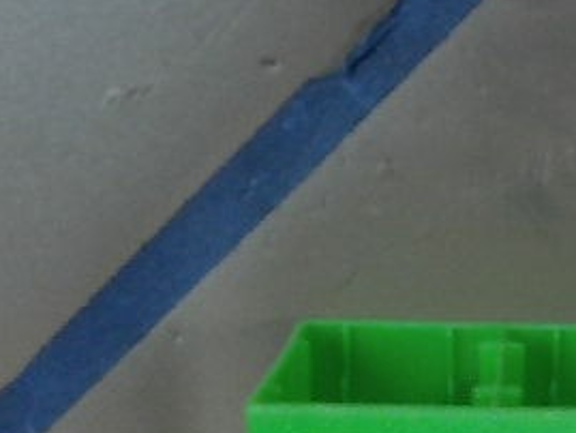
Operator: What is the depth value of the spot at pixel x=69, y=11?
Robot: 15.3 centimeters
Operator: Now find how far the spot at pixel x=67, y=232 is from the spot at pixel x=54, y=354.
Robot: 2.1 centimeters
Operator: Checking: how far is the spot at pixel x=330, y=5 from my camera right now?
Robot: 14.4 centimeters
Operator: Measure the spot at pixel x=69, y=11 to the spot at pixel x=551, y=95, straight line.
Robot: 7.2 centimeters
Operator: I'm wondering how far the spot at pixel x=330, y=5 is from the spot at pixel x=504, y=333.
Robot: 5.4 centimeters
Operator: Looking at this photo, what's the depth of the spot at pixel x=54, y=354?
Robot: 16.6 centimeters
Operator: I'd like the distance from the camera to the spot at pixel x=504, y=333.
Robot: 14.5 centimeters
